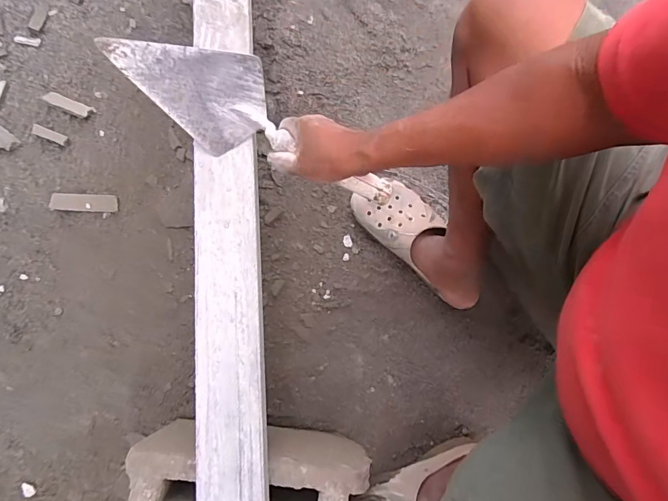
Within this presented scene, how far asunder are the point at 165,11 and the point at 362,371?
82.2 centimetres

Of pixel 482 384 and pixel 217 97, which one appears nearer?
pixel 217 97

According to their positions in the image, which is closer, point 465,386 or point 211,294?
point 211,294

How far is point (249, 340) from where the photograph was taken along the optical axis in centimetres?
49.4

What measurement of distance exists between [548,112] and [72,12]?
93.3 cm

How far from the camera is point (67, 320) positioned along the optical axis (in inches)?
27.97

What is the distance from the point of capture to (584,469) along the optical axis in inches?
14.25

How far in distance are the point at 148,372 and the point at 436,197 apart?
1.961ft

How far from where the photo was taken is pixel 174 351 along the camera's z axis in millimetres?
704

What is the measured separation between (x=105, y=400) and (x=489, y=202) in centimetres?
67.3

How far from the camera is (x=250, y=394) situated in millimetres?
484

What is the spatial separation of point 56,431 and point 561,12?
89.8 centimetres

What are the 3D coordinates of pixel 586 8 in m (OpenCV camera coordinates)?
(0.258, -0.247, 0.402)

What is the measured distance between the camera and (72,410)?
2.197 feet

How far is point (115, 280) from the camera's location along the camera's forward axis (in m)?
0.720

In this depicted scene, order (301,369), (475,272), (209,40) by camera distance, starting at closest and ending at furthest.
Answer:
(209,40) < (475,272) < (301,369)

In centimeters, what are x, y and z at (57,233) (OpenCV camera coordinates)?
(-49.1, -3.0, 72.7)

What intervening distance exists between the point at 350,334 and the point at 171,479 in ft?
1.114

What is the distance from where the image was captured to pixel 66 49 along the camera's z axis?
31.38 inches

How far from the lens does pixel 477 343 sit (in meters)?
0.715

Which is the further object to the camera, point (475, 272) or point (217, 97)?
point (475, 272)

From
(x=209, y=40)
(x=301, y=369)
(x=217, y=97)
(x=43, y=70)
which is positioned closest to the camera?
(x=217, y=97)

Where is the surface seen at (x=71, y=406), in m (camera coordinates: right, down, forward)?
(-0.426, 0.253, 0.670)
